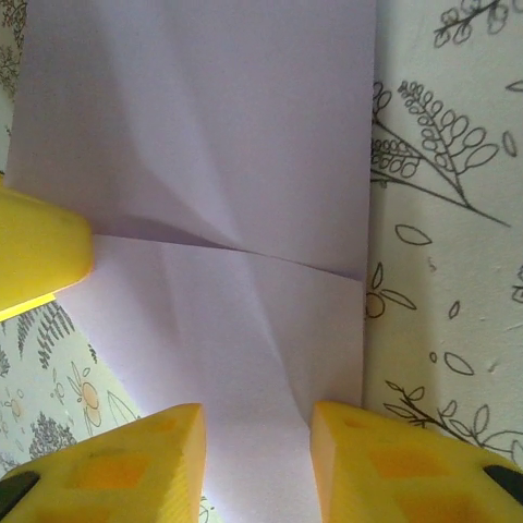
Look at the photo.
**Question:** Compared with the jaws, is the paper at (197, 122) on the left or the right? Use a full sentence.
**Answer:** The paper at (197, 122) lies to the gripper's left.

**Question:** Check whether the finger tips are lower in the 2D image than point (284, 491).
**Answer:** No.

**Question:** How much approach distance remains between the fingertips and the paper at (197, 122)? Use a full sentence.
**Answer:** The forward offset of the paper at (197, 122) from the gripper's fingertips along the gripper's axis is 0.032 m.

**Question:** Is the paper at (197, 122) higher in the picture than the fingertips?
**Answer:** Yes.

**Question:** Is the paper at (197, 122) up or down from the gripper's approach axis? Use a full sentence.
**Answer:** In the gripper's own frame, the vertical direction toward the paper at (197, 122) is up.

